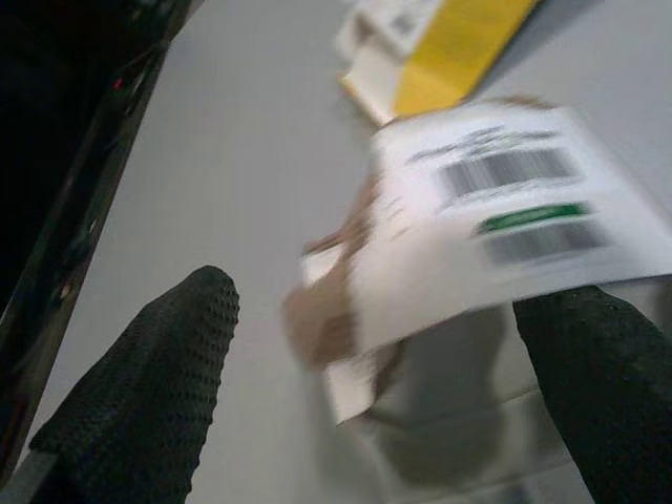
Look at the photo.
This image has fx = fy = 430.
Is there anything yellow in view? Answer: Yes, there is.
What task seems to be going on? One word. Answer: Sorting
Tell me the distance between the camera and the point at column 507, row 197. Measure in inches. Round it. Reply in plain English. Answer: 4 inches from the camera.
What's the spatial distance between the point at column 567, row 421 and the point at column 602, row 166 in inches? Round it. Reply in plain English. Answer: It comes to 3 inches.
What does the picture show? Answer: Two dark, textured gripper fingers are near a torn, blurry piece with a white printed label, with a yellow and white item behind it on a pale surface.
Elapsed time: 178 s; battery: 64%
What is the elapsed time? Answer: 178 s
